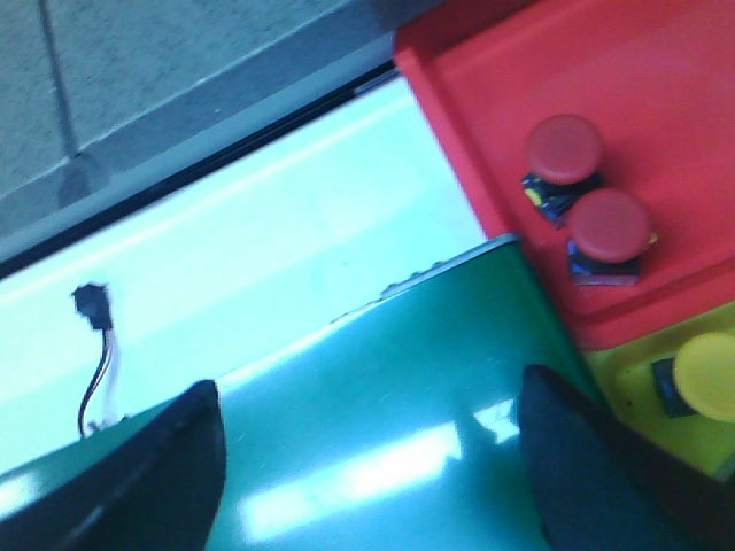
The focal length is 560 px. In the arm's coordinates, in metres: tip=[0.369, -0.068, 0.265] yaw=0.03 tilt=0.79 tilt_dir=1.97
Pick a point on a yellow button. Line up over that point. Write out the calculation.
Yellow button: at (705, 361)
Where the gripper would land: (499, 447)
Gap right in the image ≈ 0.091 m
Gap up in the image ≈ 0.031 m
Image right, in the arm's axes = (cos(yaw), sin(yaw)) = (cos(0.03), sin(0.03)) = (1.000, 0.030)
Image up, in the arm's axes = (-sin(yaw), cos(yaw)) = (-0.030, 1.000)
Move = gap right × image right + gap up × image up = 0.091 × (1.000, 0.030) + 0.031 × (-0.030, 1.000) = (0.090, 0.034) m
Target = tip + move = (0.369, -0.068) + (0.090, 0.034) = (0.459, -0.034) m
Length of the move = √(0.090² + 0.034²) = 0.096 m
Already lined up (within 0.02 m)? 0.096 ≥ 0.02, so no
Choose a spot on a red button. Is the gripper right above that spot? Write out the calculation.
Red button: at (565, 144)
Where the gripper would land: (499, 447)
Gap right in the image ≈ 0.051 m
Gap up in the image ≈ 0.142 m
Image right, in the arm's axes = (cos(yaw), sin(yaw)) = (cos(0.03), sin(0.03)) = (1.000, 0.030)
Image up, in the arm's axes = (-sin(yaw), cos(yaw)) = (-0.030, 1.000)
Move = gap right × image right + gap up × image up = 0.051 × (1.000, 0.030) + 0.142 × (-0.030, 1.000) = (0.047, 0.144) m
Target = tip + move = (0.369, -0.068) + (0.047, 0.144) = (0.416, 0.076) m
Length of the move = √(0.047² + 0.144²) = 0.151 m
Lined up (within 0.02 m)? 0.151 ≥ 0.02, so no
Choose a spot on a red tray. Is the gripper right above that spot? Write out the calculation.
Red tray: at (644, 68)
Where the gripper would land: (499, 447)
Gap right in the image ≈ 0.108 m
Gap up in the image ≈ 0.226 m
Image right, in the arm's axes = (cos(yaw), sin(yaw)) = (cos(0.03), sin(0.03)) = (1.000, 0.030)
Image up, in the arm's axes = (-sin(yaw), cos(yaw)) = (-0.030, 1.000)
Move = gap right × image right + gap up × image up = 0.108 × (1.000, 0.030) + 0.226 × (-0.030, 1.000) = (0.101, 0.229) m
Target = tip + move = (0.369, -0.068) + (0.101, 0.229) = (0.470, 0.161) m
Length of the move = √(0.101² + 0.229²) = 0.250 m
Lined up (within 0.02 m)? 0.250 ≥ 0.02, so no
